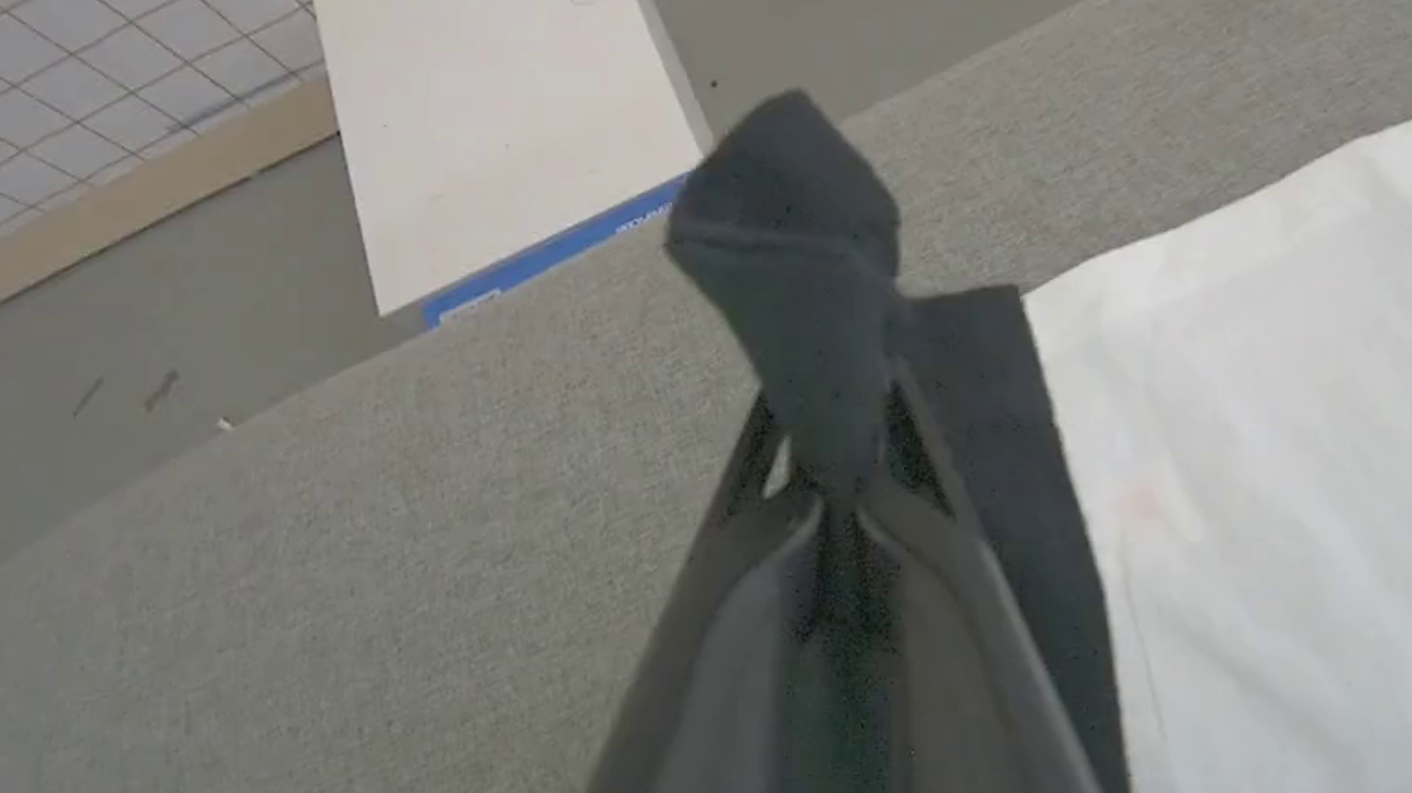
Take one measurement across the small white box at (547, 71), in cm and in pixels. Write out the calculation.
True size ≈ 23.3 cm
Endpoints: (349, 168), (659, 18)
Apparent size = √((659 - 349)² + (168 - 18)²) = 344 px
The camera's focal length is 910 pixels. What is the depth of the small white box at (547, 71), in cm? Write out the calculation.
Distance = focal length · true size / apparent size = 910 · 23.3 / 344 = 61.6 cm
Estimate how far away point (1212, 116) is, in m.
0.26
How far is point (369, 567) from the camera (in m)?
0.26
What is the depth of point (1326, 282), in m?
0.23
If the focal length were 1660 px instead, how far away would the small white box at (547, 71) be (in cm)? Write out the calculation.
Distance = focal length · true size / apparent size = 1660 · 23.3 / 344 = 112.4 cm
